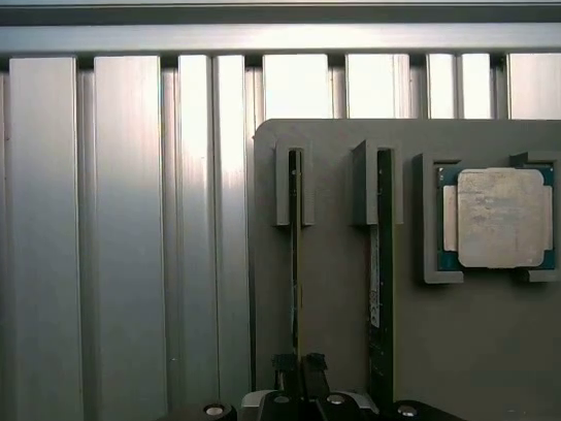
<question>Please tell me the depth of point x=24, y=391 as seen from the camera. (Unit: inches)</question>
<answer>Point x=24, y=391 sits about 7.2 in away.</answer>
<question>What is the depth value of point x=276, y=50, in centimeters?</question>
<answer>19.9 cm or so.</answer>
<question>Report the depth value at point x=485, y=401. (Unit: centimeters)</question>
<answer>That's 18.7 cm.</answer>
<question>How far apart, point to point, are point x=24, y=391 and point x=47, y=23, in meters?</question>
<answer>They're about 0.175 m apart.</answer>
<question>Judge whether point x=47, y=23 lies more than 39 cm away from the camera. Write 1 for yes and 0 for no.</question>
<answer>0</answer>
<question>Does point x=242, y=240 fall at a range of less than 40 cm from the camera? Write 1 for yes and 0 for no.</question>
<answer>1</answer>
